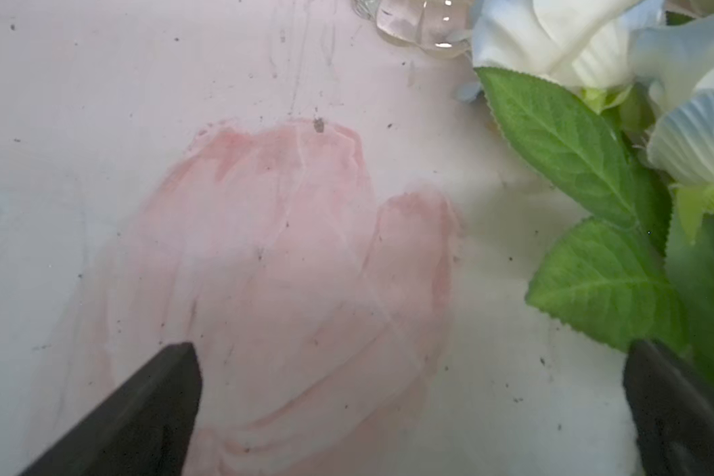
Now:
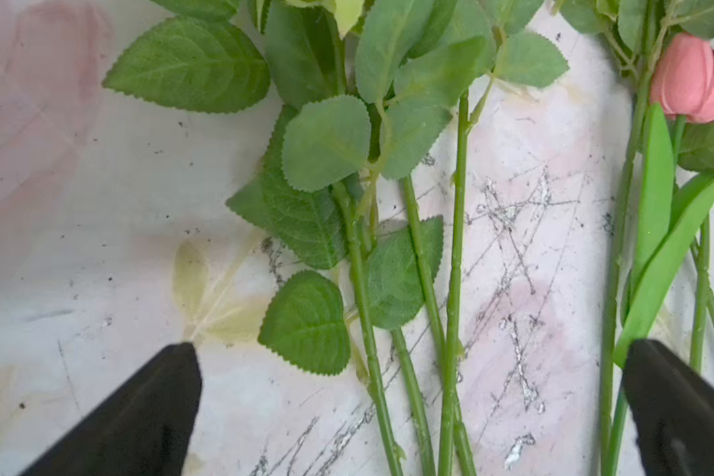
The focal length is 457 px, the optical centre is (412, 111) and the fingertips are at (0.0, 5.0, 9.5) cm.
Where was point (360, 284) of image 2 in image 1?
out of view
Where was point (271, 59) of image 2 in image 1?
[679, 285]
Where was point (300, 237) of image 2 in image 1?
out of view
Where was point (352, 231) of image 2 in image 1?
out of view
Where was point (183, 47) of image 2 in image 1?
[602, 258]
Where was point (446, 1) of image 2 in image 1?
out of view
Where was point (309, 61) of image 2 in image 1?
out of view
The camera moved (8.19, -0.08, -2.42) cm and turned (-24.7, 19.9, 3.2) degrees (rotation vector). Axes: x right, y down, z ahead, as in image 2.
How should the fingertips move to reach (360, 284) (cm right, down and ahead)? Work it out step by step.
In image 1: out of view, so can't triangulate
Depth by eye ≈ 18.6 cm
Right of the camera ≈ -2.1 cm
Down from the camera ≈ 6.6 cm
From the fingertips = (right, down, depth) - fingertips = (-2.1, 6.6, 18.6) - (0.0, 5.0, 9.5) = (-2.1, 1.6, 9.1) cm
Between the fingers? no
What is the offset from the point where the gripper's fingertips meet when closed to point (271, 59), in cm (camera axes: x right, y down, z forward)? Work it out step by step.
In image 1: (679, 285)
Lens distortion: small
Without the rotation = (679, 285) rotated by (24.7, -19.9, -3.2) degrees = (488, 62)
Disparity in x = 488 - 271 = 217 px
Pixels from centre = 488 - 412 = 76 px
Depth = (focal length · move right - pixels from centre · move ahead) / disparity = (457 · 8.19 - 76 · (-2.42)) / 217 = (3742.83 - (-183.92)) / 217 = 3926.75 / 217 = 18.1 cm
Right of the camera ≈ -5.6 cm
Down from the camera ≈ -1.9 cm
From the fingertips = (right, down, depth) - fingertips = (-5.6, -1.9, 18.1) - (0.0, 5.0, 9.5) = (-5.6, -6.9, 8.6) cm
Between the fingers? no
